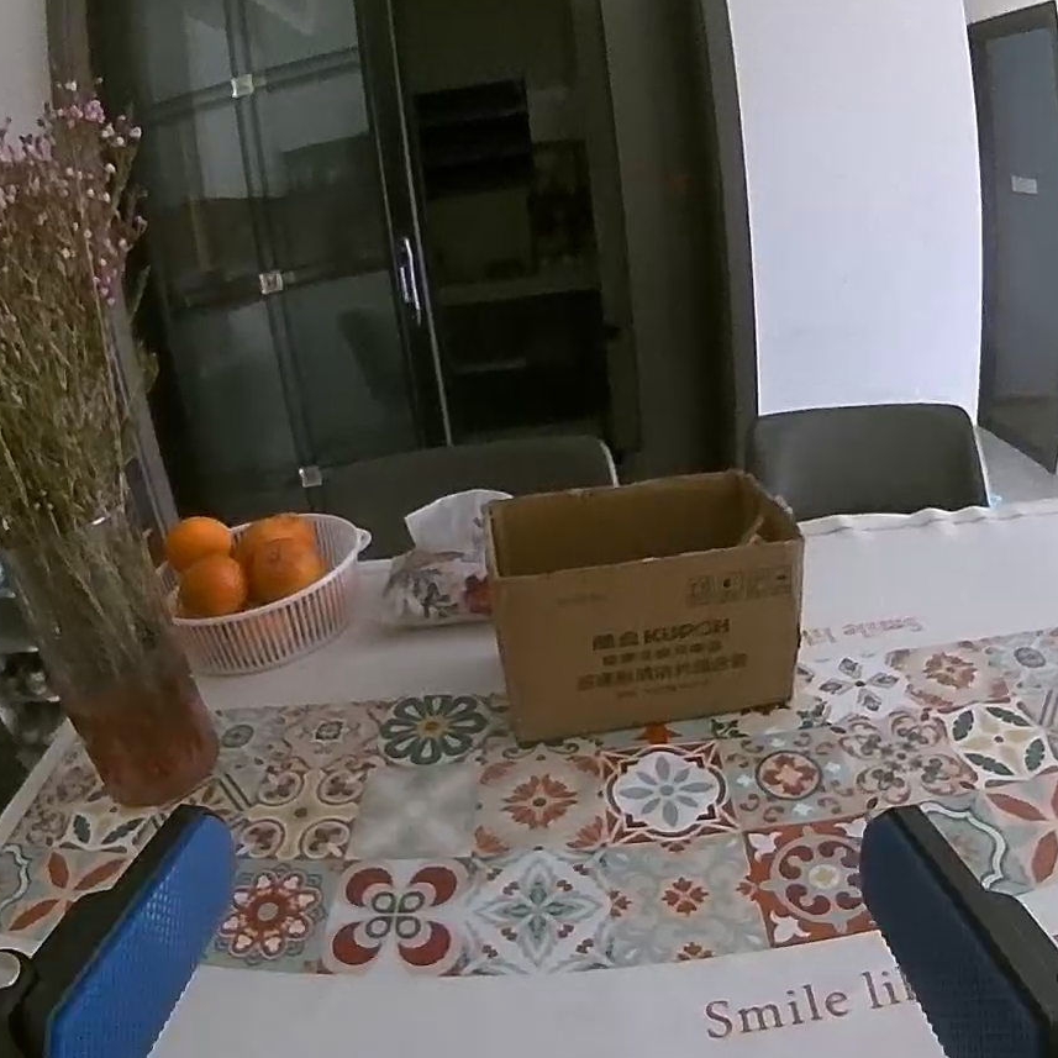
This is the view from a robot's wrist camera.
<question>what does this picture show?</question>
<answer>an open cardboard box on a dining table with a patterned tablecloth, next to a basket of oranges, a tissue pack and a vase of dried flowers.</answer>
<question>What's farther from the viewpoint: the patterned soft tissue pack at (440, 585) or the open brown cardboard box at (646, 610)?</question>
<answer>the patterned soft tissue pack</answer>
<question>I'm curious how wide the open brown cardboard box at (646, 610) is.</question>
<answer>232 millimetres</answer>
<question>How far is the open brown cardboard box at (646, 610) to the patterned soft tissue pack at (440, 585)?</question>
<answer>278 millimetres</answer>
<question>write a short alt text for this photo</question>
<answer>gripper view of a table with a cardboard box, a fruit basket and dried flowers.</answer>
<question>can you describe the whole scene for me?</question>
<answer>a table covered with a white cloth printed with colourful tile patterns holds an open brown cardboard box, a white basket of orange fruit, a floral tissue pack and a glass vase of dried flowers. two dark chairs sit on the far side, with dark glass doors and a white wall behind them. a pair of blue and black gripper fingers pokes in from the bottom corners.</answer>
